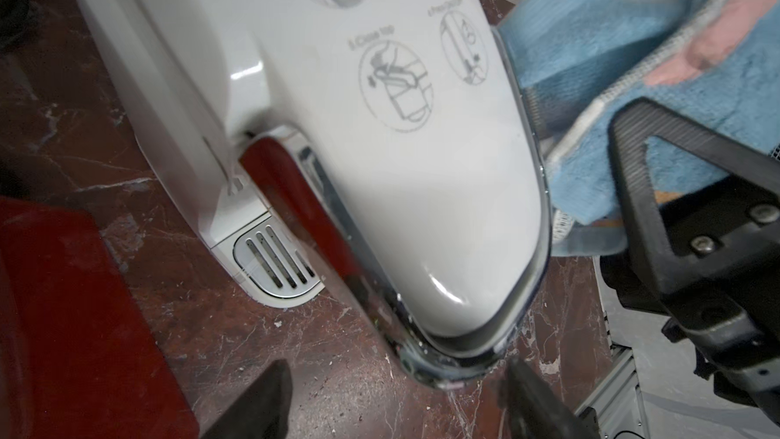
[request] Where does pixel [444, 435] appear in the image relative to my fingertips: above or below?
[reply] Pixel [444, 435] appears below the fingertips in the image.
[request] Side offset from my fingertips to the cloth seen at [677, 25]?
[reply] Just about 9.9 centimetres to the right.
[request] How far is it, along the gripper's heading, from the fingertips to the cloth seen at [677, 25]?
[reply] Still 5.8 centimetres.
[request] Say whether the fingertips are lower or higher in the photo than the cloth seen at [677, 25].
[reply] The fingertips are lower in the photo.
